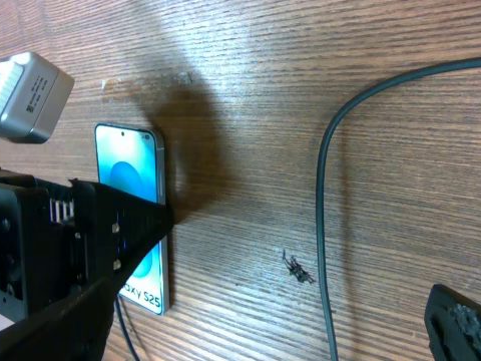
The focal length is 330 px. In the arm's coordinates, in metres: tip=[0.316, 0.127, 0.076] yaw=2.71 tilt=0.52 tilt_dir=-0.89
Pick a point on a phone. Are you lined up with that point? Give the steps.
Phone: at (129, 146)
Going straight down, the gripper lands at: (346, 215)
Offset right in the image ≈ -0.151 m
Offset up in the image ≈ 0.029 m
Image right, in the arm's axes = (cos(yaw), sin(yaw)) = (cos(2.71), sin(2.71)) = (-0.908, 0.418)
Image up, in the arm's axes = (-sin(yaw), cos(yaw)) = (-0.418, -0.908)
Move = offset right × image right + offset up × image up = -0.151 × (-0.908, 0.418) + 0.029 × (-0.418, -0.908) = (0.125, -0.089) m
Target = tip + move = (0.316, 0.127) + (0.125, -0.089) = (0.441, 0.038) m
Length of the move = √(0.125² + (-0.089)²) = 0.153 m
Lined up (within 0.02 m)? 0.153 ≥ 0.02, so no
